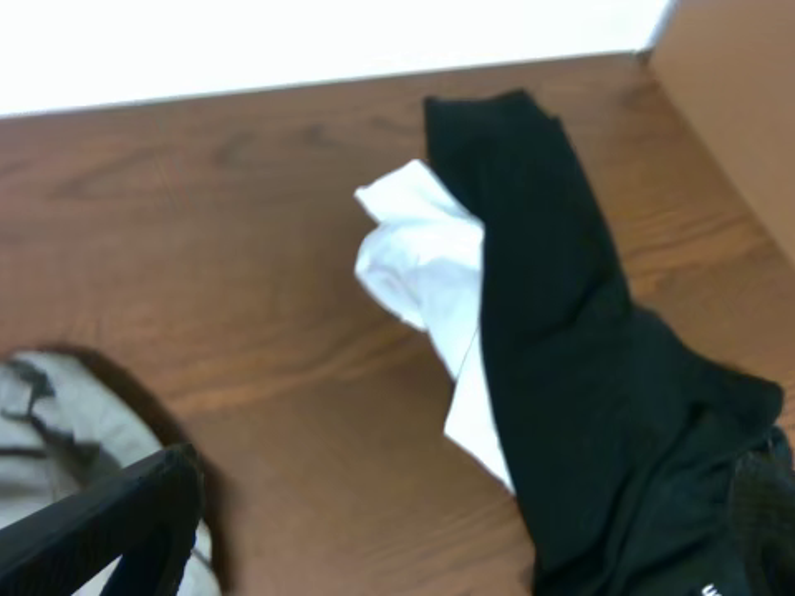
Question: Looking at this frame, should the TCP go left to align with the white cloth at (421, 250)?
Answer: yes

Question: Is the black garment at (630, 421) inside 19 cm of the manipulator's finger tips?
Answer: no

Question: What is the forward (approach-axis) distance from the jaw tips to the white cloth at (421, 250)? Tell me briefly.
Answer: About 39.0 cm along the axis.

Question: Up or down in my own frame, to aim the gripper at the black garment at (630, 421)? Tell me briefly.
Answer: It's down.

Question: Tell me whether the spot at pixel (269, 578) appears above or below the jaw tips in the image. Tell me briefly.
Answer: The spot at pixel (269, 578) appears below the jaw tips in the image.

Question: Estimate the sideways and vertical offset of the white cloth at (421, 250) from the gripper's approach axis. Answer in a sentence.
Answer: The gripper should go 4.2 cm to the left and 9.6 cm down.

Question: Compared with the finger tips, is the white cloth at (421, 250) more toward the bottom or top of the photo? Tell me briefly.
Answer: The white cloth at (421, 250) is closer to the top edge than the finger tips.

